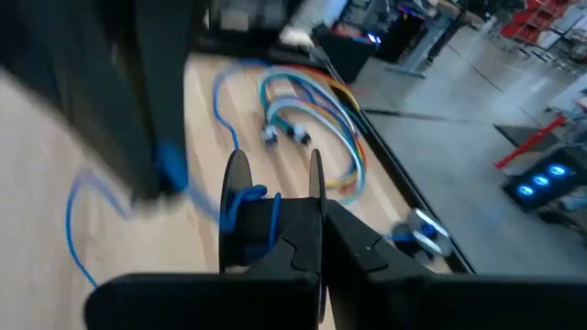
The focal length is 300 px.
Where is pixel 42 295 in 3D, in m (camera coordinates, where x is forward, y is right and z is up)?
(0.218, -0.186, -0.099)

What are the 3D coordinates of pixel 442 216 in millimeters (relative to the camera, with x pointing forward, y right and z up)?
(1815, 926, -336)

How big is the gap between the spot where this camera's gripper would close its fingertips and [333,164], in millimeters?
343

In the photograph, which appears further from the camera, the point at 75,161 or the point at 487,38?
the point at 487,38

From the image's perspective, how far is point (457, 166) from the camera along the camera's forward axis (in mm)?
2309

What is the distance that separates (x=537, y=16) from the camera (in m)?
4.878

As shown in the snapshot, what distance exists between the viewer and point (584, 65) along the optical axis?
4.657 meters

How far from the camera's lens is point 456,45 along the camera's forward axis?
191.59 inches

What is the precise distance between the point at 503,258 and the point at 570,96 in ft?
12.503

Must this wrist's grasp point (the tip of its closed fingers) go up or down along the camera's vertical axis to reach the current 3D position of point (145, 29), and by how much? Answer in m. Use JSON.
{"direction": "up", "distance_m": 0.056}

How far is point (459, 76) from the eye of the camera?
3.867 metres

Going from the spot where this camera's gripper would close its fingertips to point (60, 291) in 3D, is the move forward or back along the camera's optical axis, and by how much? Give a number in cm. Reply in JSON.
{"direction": "forward", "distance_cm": 11.4}

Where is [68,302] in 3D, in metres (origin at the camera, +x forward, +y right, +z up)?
(0.221, -0.169, -0.106)

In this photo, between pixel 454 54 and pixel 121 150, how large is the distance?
5.291 metres

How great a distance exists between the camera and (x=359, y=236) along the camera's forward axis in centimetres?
7.3

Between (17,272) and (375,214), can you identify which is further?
(375,214)

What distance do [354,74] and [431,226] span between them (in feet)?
7.113

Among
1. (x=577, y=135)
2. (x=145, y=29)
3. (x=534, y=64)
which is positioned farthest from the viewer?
(x=534, y=64)

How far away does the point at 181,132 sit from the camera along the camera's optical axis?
0.272ft

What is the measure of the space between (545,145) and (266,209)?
3.697 meters

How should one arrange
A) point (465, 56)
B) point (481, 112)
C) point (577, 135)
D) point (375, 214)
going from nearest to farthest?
point (375, 214) < point (577, 135) < point (481, 112) < point (465, 56)

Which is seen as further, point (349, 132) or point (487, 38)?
point (487, 38)

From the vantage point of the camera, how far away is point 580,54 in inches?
181.47

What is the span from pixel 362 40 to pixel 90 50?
91.26 inches

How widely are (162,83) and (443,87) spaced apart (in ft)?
12.532

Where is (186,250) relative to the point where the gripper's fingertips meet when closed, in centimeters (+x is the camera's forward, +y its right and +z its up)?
(17.1, -11.1, -6.6)

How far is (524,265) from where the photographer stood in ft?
5.989
